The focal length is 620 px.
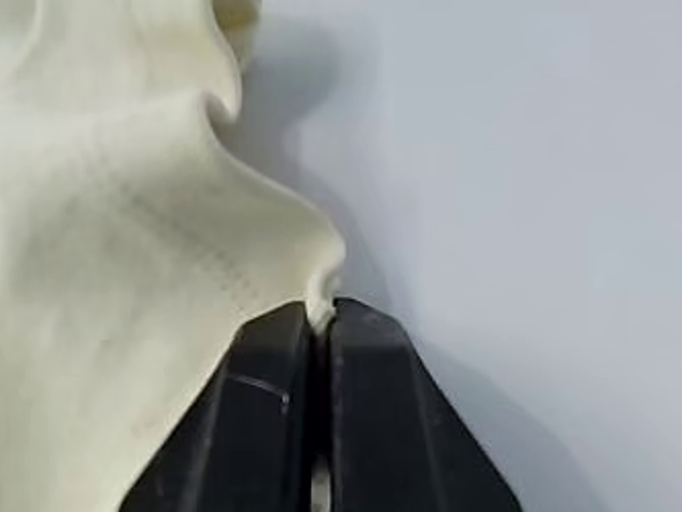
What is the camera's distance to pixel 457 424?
0.068 m

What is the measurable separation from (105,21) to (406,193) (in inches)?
2.34

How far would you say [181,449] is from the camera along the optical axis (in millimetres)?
65

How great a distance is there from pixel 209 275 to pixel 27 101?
0.155ft

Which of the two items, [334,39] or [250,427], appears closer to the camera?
[250,427]

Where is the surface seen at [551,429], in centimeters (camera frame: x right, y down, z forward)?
(3.0, 2.4, 8.8)

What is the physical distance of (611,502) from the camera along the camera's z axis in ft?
0.273

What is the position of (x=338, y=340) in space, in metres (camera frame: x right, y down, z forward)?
(0.000, 0.011, 0.079)

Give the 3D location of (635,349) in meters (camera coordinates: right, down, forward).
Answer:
(0.042, 0.013, 0.089)

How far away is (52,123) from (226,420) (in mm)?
65

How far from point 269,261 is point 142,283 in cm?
2.0

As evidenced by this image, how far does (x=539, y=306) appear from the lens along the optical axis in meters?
0.094

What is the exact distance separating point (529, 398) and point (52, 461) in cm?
7.2

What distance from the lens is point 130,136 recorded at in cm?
9.6

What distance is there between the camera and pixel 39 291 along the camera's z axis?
9.7 centimetres

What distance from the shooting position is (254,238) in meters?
0.098

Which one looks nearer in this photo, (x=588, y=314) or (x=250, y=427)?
(x=250, y=427)

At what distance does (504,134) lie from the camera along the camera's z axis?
0.339ft

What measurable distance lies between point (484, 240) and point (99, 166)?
6.1cm

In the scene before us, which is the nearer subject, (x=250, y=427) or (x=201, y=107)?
(x=250, y=427)

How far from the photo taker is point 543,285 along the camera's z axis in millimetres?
95
